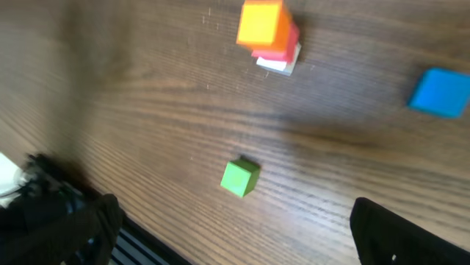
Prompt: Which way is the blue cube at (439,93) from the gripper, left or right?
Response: right

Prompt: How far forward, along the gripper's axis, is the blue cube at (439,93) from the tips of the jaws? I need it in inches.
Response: around 3.0in

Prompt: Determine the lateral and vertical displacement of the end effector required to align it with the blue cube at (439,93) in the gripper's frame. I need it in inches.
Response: right by 5.1in and up by 1.0in

